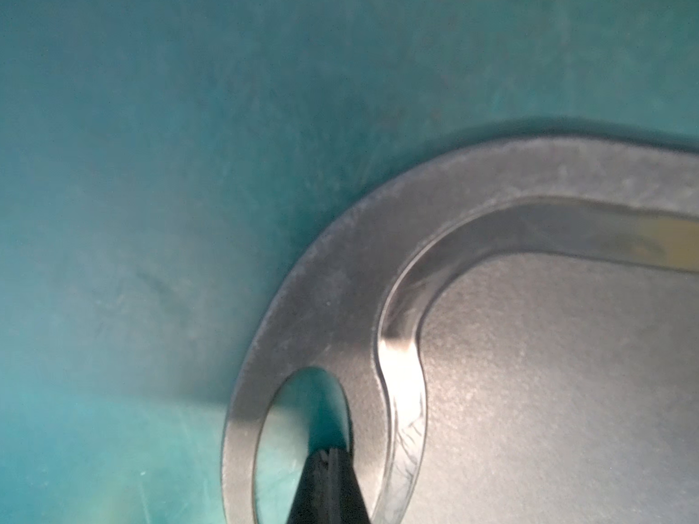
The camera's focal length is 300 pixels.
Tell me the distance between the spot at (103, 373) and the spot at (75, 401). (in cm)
1.5 centimetres.
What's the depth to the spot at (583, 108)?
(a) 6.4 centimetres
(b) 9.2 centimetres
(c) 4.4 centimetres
a
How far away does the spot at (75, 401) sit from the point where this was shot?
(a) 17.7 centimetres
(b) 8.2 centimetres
b
